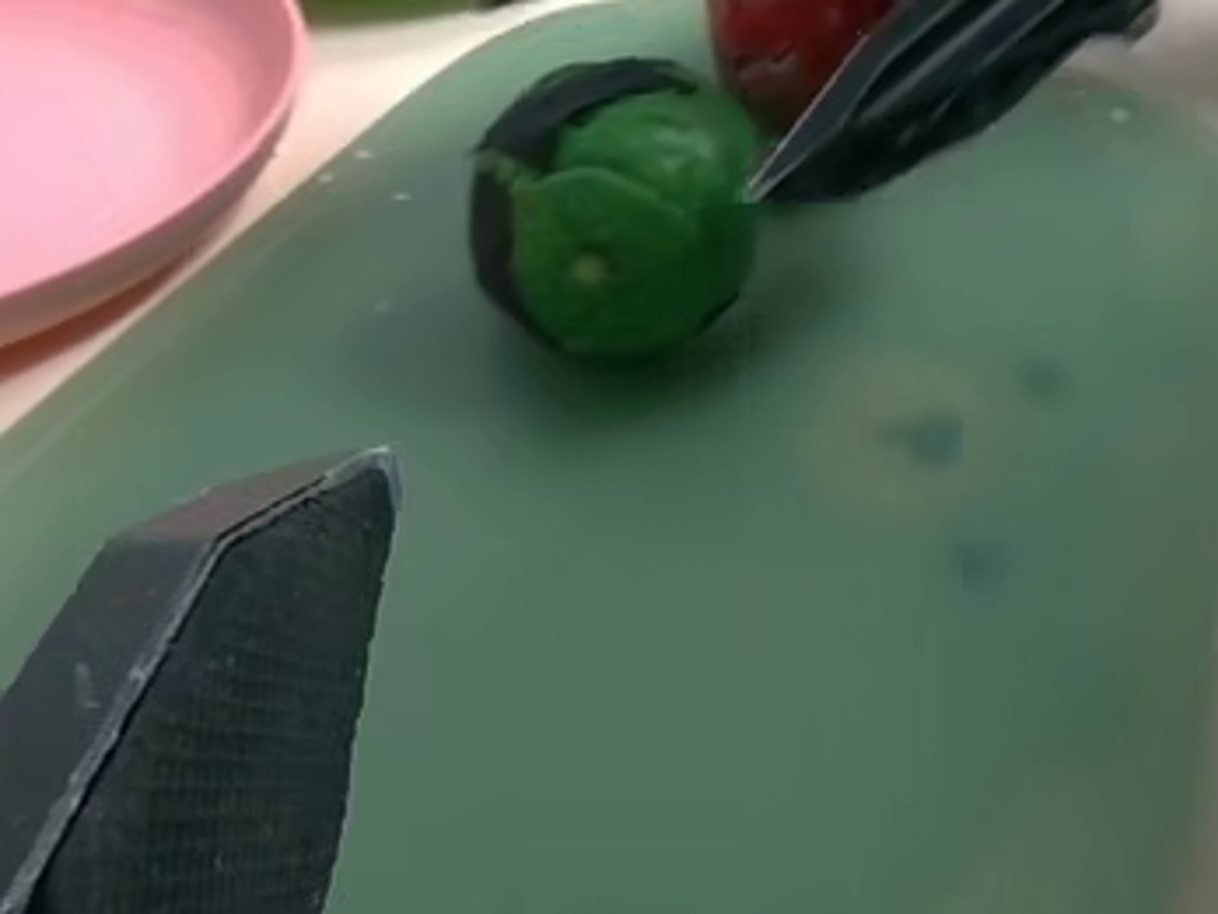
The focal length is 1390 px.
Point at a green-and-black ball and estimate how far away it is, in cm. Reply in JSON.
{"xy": [614, 229], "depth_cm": 23.6}
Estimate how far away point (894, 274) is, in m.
0.295
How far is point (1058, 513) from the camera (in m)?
0.246
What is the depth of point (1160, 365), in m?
0.278
